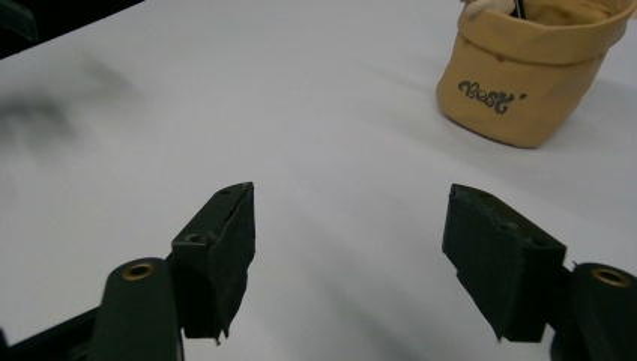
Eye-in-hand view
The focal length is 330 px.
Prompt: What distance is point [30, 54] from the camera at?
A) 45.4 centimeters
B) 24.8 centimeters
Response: A) 45.4 centimeters

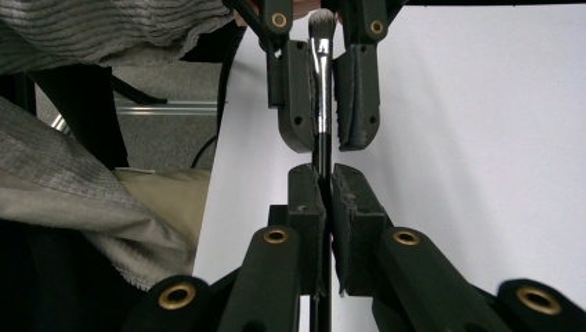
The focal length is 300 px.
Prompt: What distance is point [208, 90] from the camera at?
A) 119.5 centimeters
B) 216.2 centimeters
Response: A) 119.5 centimeters

